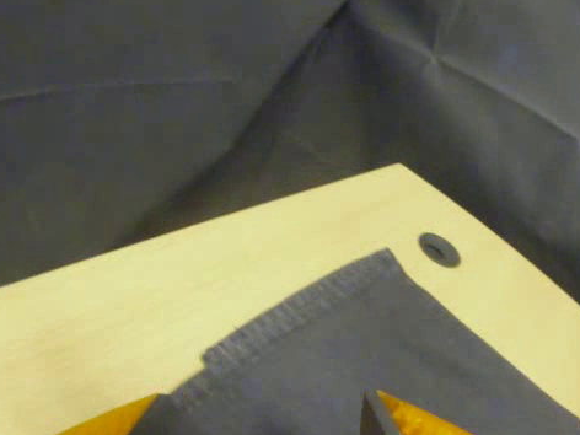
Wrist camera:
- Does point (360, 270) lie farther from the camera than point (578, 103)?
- nope
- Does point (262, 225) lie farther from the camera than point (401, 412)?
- yep
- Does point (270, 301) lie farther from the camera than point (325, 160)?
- nope
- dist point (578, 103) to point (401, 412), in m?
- 0.768 m
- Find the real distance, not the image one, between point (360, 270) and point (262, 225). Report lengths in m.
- 0.119 m
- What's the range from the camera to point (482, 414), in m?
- 0.270 m
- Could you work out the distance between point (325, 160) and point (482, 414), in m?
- 0.984 m
